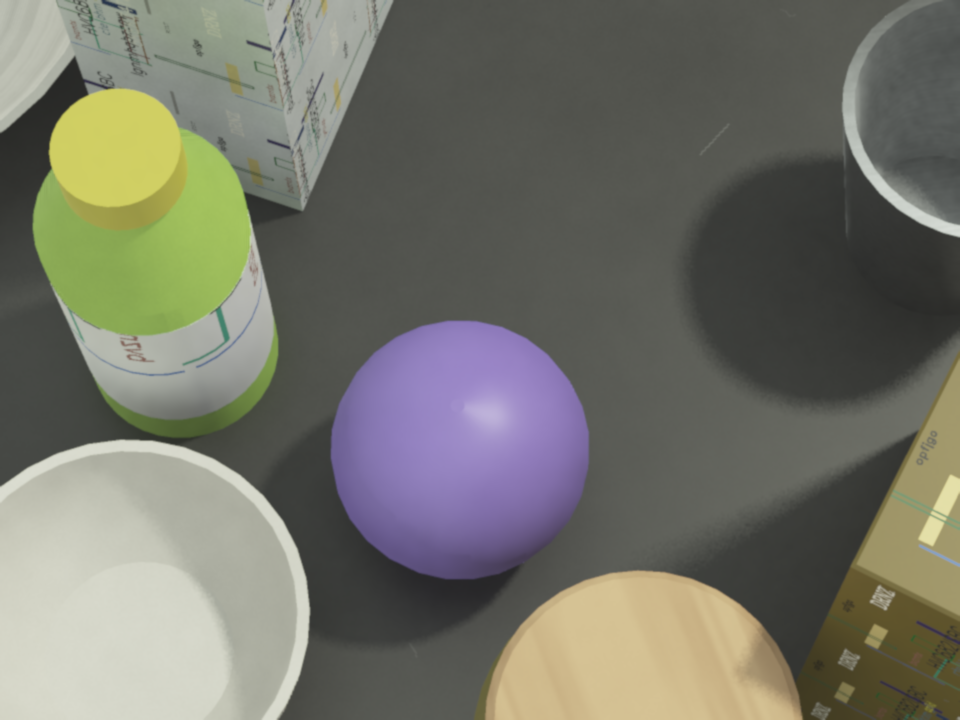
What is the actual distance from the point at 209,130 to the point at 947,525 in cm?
25.8

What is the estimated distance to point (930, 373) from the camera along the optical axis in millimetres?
664

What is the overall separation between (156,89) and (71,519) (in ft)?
0.38

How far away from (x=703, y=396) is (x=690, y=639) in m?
0.16

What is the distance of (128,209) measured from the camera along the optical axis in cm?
54.7

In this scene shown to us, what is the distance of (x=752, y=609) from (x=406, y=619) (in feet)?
0.30

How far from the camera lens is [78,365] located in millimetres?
667

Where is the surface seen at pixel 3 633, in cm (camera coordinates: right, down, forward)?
(-12.4, 7.1, 62.7)

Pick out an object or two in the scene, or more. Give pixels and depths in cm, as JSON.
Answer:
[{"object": "ball", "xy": [460, 450], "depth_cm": 58.9}]

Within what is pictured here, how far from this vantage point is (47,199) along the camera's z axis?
0.58 m

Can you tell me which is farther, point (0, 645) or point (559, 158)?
point (559, 158)

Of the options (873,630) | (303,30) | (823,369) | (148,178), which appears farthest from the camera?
(823,369)

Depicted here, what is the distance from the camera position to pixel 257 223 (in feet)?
2.24

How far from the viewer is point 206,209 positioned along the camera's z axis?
57.1 centimetres

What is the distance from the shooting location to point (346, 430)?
1.987 ft

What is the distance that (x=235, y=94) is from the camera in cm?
62.6

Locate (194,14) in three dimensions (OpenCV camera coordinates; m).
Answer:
(-0.070, -0.085, 0.591)

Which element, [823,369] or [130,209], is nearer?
[130,209]
